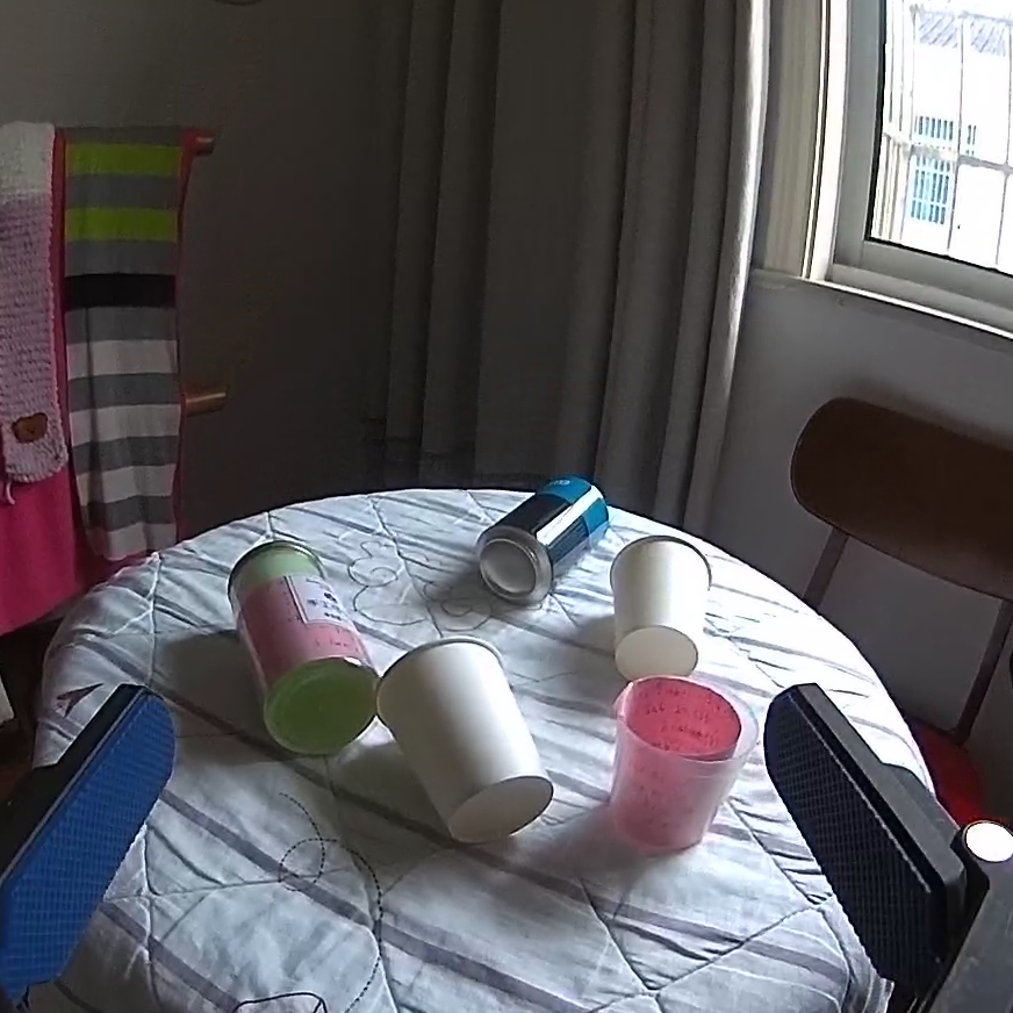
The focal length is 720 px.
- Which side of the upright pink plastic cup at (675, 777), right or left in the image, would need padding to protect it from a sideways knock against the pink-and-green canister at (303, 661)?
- left
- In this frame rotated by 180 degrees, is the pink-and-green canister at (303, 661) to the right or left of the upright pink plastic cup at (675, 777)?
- right
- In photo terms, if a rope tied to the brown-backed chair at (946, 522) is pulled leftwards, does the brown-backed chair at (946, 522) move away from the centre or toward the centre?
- toward the centre
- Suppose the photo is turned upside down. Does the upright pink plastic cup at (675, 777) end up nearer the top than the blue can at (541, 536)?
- yes
